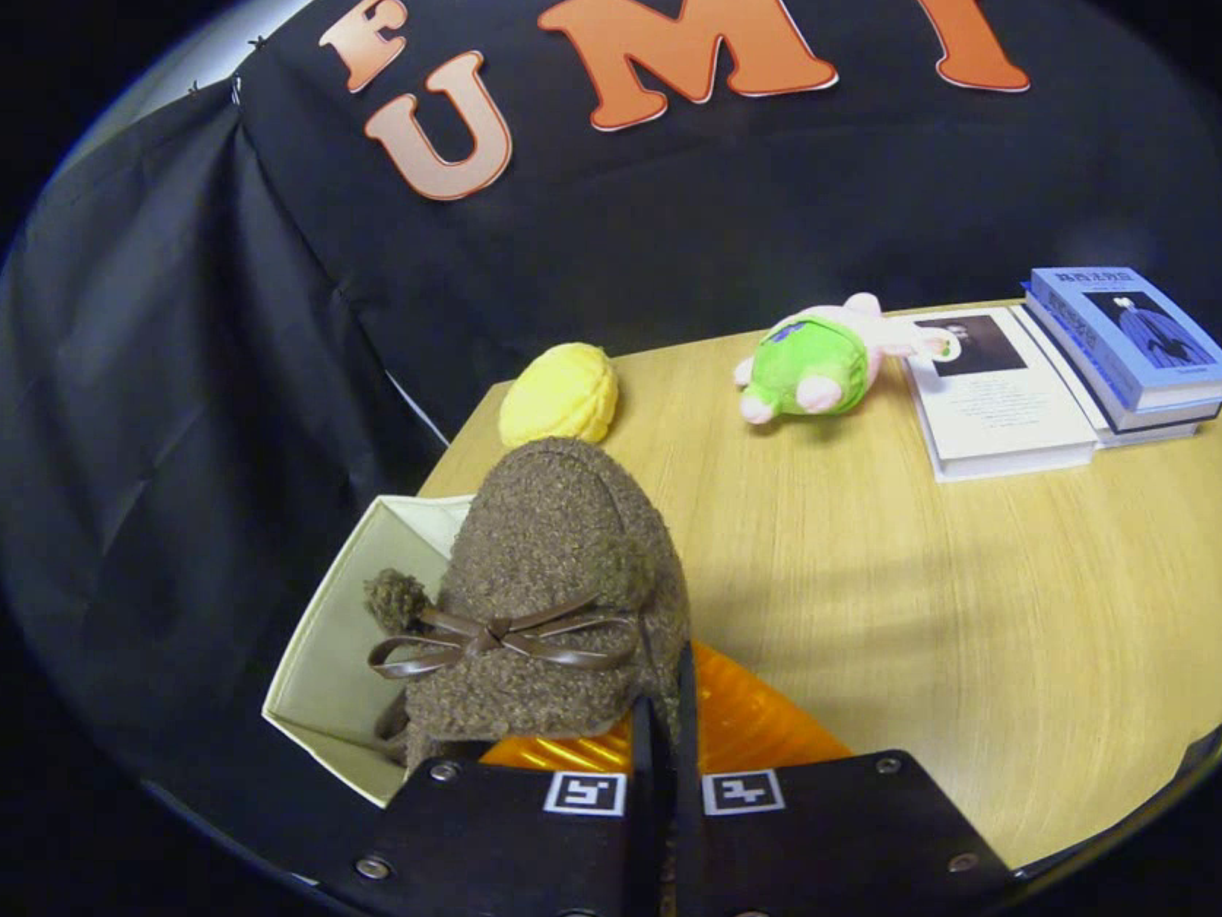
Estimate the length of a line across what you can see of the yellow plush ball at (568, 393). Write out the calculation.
True size ≈ 15.2 cm
Edges: (503, 399), (619, 390)
Size in the image = √((619 - 503)² + (399 - 390)²) = 116 px
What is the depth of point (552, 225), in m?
0.72
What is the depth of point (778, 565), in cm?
39.2
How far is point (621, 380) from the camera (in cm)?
72.6
